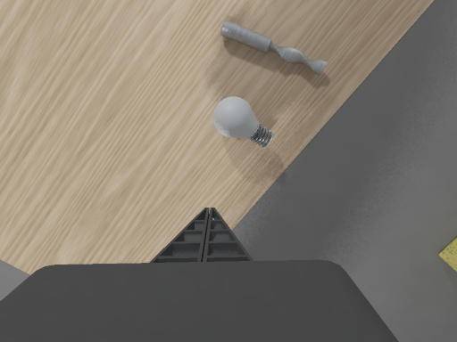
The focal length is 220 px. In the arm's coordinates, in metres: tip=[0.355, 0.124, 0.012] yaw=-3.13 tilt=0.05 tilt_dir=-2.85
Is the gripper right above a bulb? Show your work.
Bulb: pixel (240, 121)
Spot straight below the gripper: (210, 180)
Gap right in the picture ≈ 0.026 m
Gap up in the picture ≈ 0.058 m
Picture right, in the arm's axes = (cos(yaw), sin(yaw)) = (cos(-3.13), sin(-3.13)) = (-1.000, -0.012)
Picture up, in the arm's axes = (-sin(yaw), cos(yaw)) = (0.012, -1.000)
Move = gap right * picture right + gap up * picture up = 0.026 * (-1.000, -0.012) + 0.058 * (0.012, -1.000) = (-0.025, -0.058) m
Goal = tip + move = (0.355, 0.124) + (-0.025, -0.058) = (0.330, 0.066) m
Length of the move = sqrt((-0.025)^2 + (-0.058)^2) = 0.063 m
Lined up (within 0.02 m)? 0.063 >= 0.02, so no
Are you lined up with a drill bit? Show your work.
Drill bit: pixel (267, 44)
Spot straight below the gripper: (210, 180)
Gap right in the picture ≈ 0.050 m
Gap up in the picture ≈ 0.118 m
Picture right, in the arm's axes = (cos(yaw), sin(yaw)) = (cos(-3.13), sin(-3.13)) = (-1.000, -0.012)
Picture up, in the arm's axes = (-sin(yaw), cos(yaw)) = (0.012, -1.000)
Move = gap right * picture right + gap up * picture up = 0.050 * (-1.000, -0.012) + 0.118 * (0.012, -1.000) = (-0.049, -0.119) m
Goal = tip + move = (0.355, 0.124) + (-0.049, -0.119) = (0.306, 0.005) m
Length of the move = sqrt((-0.049)^2 + (-0.119)^2) = 0.129 m
Lined up (within 0.02 m)? 0.129 >= 0.02, so no
